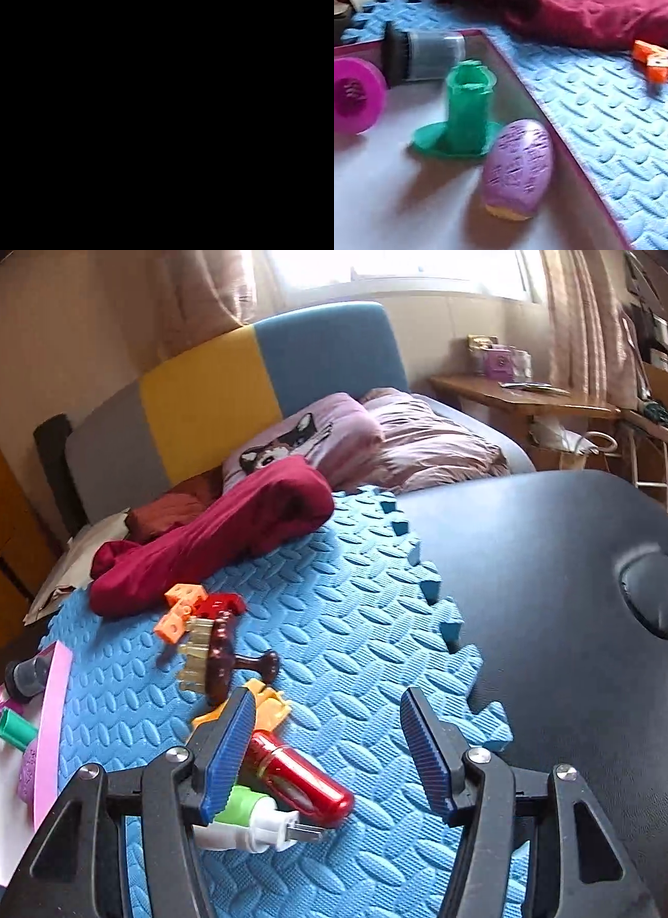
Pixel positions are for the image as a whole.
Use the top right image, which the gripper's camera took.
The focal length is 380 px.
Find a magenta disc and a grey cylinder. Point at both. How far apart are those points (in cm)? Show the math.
Magenta disc: pixel (349, 97), depth ≈ 27.5 cm
Grey cylinder: pixel (426, 55), depth ≈ 29.8 cm
Gap in the image plane ≈ 6.7 cm
Depth gap = 29.8 − 27.5 = 2.3 cm
Total distance = √(gap in the image plane² + depth gap²) = √(6.7² + 2.3²) = 7.1 cm
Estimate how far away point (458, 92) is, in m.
0.23
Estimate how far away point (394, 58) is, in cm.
28.7
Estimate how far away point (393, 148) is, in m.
0.27
